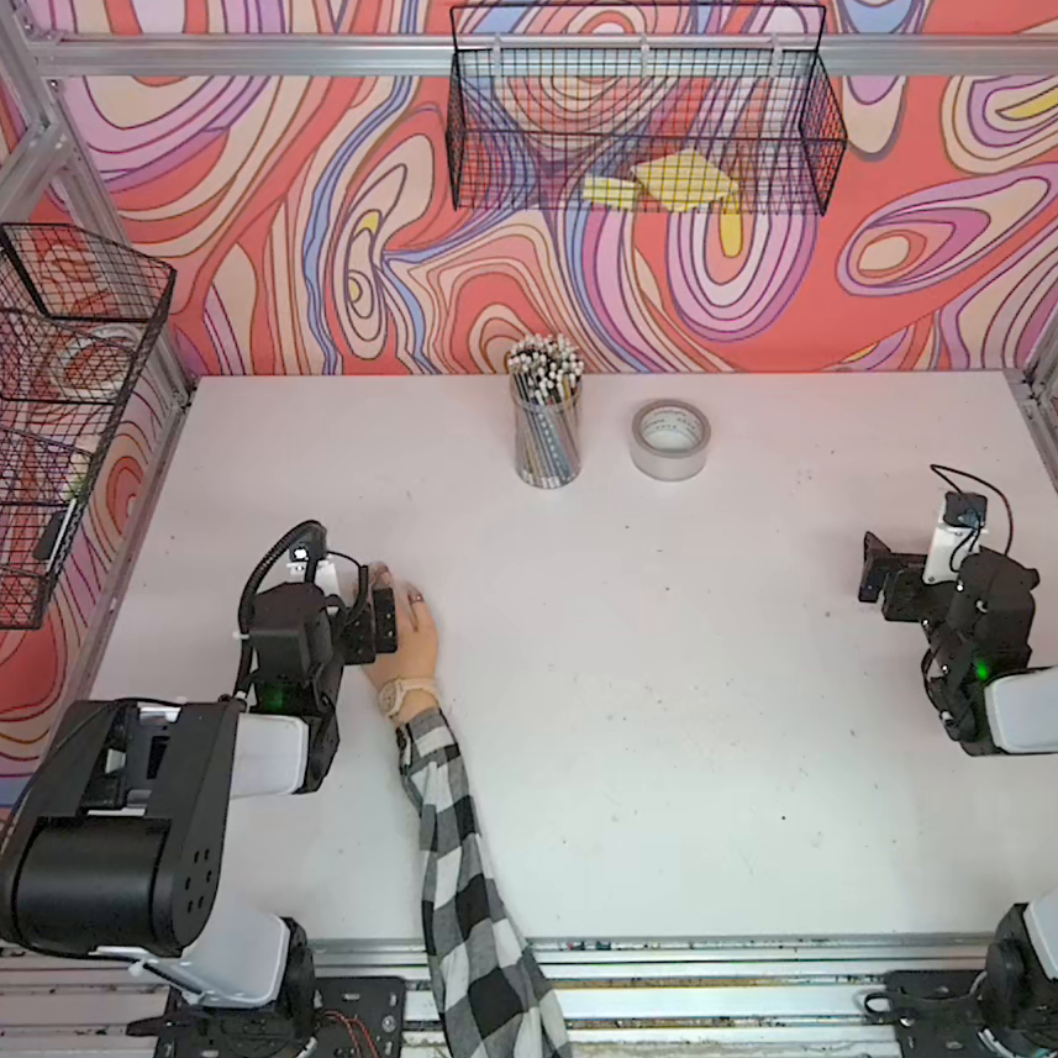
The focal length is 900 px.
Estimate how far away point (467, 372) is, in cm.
126.3
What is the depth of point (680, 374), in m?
1.275
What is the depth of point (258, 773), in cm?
61.5
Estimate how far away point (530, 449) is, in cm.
107.4
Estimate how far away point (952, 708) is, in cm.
75.0
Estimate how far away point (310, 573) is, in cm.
81.3
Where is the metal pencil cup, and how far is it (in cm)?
(547, 377), 98.5 cm
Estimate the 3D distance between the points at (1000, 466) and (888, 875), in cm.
54.6
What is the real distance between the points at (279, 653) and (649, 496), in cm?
52.7
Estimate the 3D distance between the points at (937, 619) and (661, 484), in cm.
38.0
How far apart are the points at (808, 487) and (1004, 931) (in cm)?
54.2
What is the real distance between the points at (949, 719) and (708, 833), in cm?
25.0
